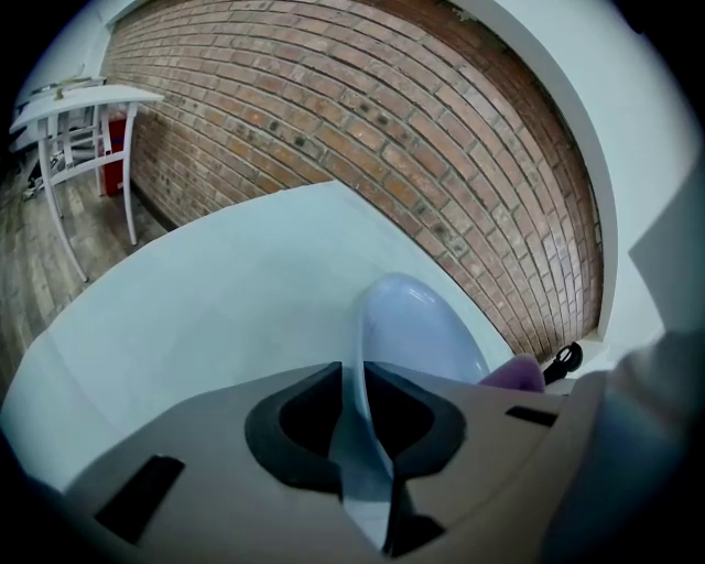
> Could you estimate how far the spot at pixel (x=473, y=297) is from the camera?
[A] 0.59 metres
[B] 1.19 metres
A
> Out of the spot at pixel (x=388, y=318) and the spot at pixel (x=497, y=290), which is closer in?
[A] the spot at pixel (x=497, y=290)
[B] the spot at pixel (x=388, y=318)
B
> how about the plate @ (x=413, y=331), is it farther than 0.09 metres from the camera
[A] Yes
[B] No
A
